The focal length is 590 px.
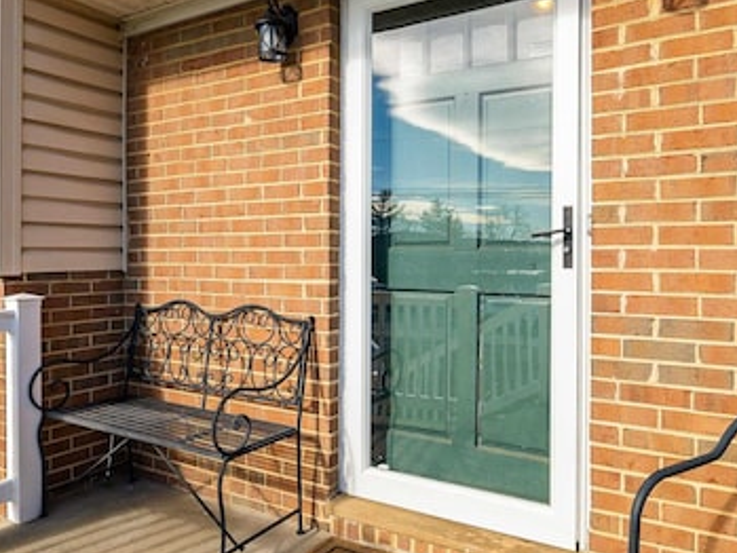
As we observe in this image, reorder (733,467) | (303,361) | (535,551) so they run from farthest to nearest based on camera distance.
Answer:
(303,361) → (535,551) → (733,467)

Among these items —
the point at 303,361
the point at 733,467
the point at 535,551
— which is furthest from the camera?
the point at 303,361

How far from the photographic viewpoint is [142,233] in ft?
10.6

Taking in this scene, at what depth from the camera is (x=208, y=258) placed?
2967 millimetres

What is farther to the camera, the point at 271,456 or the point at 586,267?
the point at 271,456

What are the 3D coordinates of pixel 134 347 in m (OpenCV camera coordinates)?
(-1.27, 0.38, 3.24)

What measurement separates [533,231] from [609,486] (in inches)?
36.2

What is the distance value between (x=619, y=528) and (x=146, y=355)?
239 centimetres

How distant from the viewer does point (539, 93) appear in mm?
2208

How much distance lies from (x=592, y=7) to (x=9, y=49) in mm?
2555

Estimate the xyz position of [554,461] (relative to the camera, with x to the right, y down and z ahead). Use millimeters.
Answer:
(673, 667, 2176)

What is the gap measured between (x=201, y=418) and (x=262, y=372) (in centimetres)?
34

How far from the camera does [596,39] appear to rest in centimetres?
200

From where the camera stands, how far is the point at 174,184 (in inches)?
122

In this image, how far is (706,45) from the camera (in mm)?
1821

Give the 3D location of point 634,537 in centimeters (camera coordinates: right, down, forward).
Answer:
(62, 61, 141)

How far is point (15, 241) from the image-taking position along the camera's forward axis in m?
2.79

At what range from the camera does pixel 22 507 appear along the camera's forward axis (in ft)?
8.79

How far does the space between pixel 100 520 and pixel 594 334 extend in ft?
7.42

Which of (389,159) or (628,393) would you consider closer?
(628,393)

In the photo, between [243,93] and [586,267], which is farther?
[243,93]

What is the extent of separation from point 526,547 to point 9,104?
2923 millimetres

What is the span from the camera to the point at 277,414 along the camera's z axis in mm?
2743
